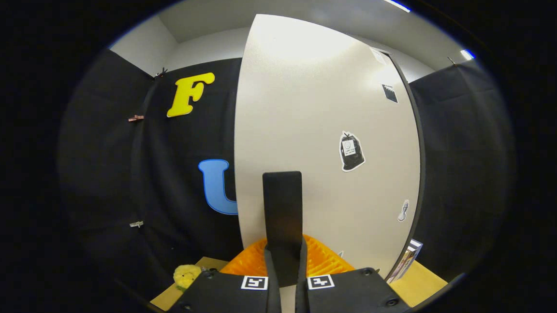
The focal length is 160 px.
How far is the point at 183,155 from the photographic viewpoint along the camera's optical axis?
71.7cm

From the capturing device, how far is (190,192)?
0.697 metres

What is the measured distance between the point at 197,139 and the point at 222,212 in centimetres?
43.3

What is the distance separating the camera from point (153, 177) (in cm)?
67.5

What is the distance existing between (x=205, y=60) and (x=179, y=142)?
623 mm

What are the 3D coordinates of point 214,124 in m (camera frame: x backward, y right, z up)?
(-0.739, -0.319, 0.186)

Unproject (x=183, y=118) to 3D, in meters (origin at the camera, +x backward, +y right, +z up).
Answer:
(-0.732, -0.515, 0.245)

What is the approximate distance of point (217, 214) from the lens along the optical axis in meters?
0.693

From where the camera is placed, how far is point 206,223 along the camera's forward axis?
683 millimetres

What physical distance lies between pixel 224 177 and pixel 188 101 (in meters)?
0.534

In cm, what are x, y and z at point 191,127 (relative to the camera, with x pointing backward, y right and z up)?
(-73.1, -45.4, 17.9)

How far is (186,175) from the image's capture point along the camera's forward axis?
70.8 centimetres

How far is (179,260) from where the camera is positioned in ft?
2.077

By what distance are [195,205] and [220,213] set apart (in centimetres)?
14.3

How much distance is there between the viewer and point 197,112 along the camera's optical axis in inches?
29.02

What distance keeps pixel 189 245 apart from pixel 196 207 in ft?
0.959

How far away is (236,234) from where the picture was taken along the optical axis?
68.6 centimetres

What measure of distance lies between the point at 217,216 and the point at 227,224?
7.1 cm
